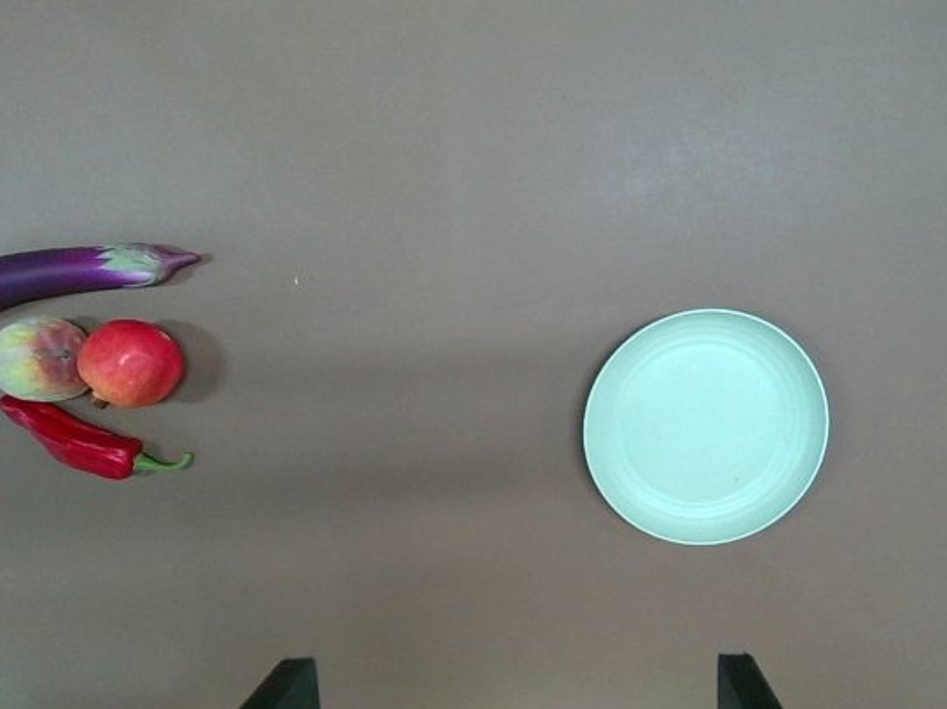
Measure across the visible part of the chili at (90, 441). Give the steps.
Physical size ≈ 4.3 cm
Edge pixels: (81, 469), (96, 426)
Apparent size = √((96 − 81)² + (469 − 426)²) = 46 px
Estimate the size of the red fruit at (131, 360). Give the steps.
Physical size ≈ 7.6 cm
Edge pixels: (131, 320), (131, 406)
Apparent size = 406 − 320 = 86 px
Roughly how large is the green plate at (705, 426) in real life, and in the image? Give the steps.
Physical size ≈ 22.5 cm
Edge pixels: (584, 426), (827, 426)
Apparent size = 827 − 584 = 243 px
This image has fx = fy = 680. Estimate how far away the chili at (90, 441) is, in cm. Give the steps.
Distance = focal length × physical size / apparent size = 680 × 4.3 / 46 = 63.6 cm
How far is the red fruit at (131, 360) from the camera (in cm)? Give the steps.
Distance = focal length × physical size / apparent size = 680 × 7.6 / 86 = 60.1 cm
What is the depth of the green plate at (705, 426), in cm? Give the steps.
Distance = focal length × physical size / apparent size = 680 × 22.5 / 243 = 63.0 cm
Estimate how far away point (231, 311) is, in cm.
63.2
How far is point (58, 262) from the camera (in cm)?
60.2
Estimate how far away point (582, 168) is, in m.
0.590
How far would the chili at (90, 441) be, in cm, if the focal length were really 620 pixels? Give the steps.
Distance = focal length × physical size / apparent size = 620 × 4.3 / 46 = 58.0 cm
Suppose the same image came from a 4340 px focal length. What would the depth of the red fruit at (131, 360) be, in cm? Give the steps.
Distance = focal length × physical size / apparent size = 4340 × 7.6 / 86 = 383.5 cm
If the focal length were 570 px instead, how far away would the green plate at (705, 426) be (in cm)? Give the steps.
Distance = focal length × physical size / apparent size = 570 × 22.5 / 243 = 52.8 cm
